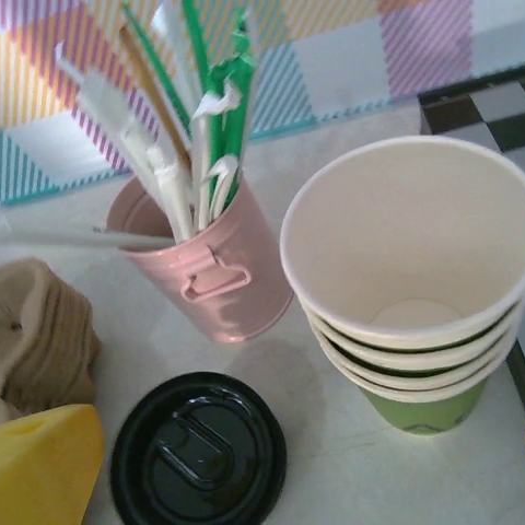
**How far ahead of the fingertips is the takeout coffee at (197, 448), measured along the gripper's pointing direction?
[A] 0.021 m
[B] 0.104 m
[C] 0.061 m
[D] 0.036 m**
[B]

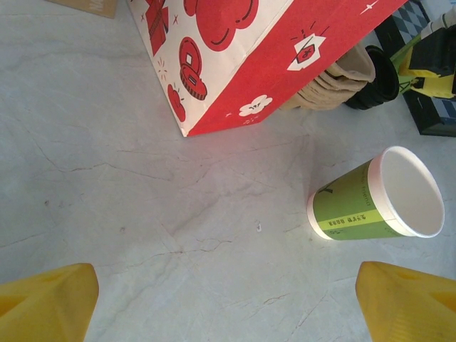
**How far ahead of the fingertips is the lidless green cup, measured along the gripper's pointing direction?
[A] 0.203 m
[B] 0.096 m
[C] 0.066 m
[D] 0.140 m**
[D]

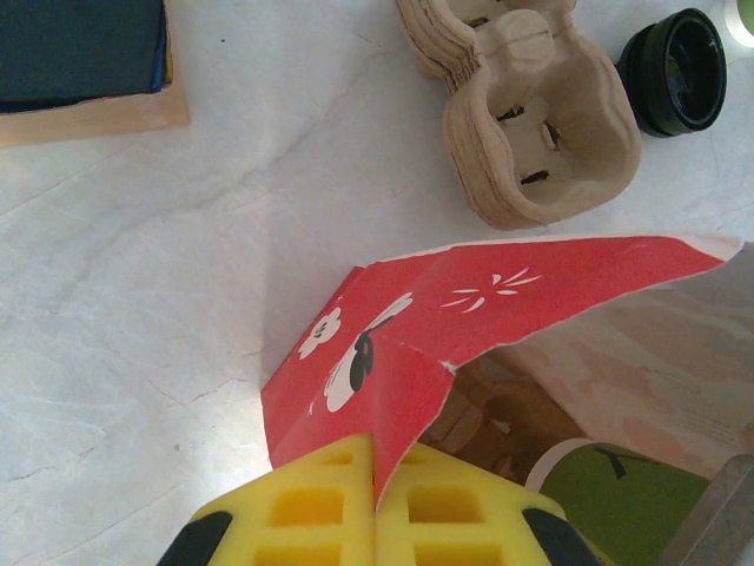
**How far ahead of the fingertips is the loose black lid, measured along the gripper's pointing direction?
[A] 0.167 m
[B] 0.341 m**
[B]

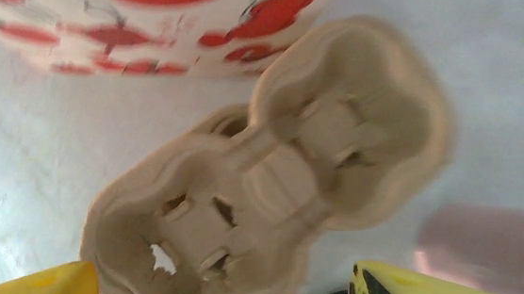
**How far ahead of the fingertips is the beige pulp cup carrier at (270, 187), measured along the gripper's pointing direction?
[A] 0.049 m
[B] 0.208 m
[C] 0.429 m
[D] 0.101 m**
[D]

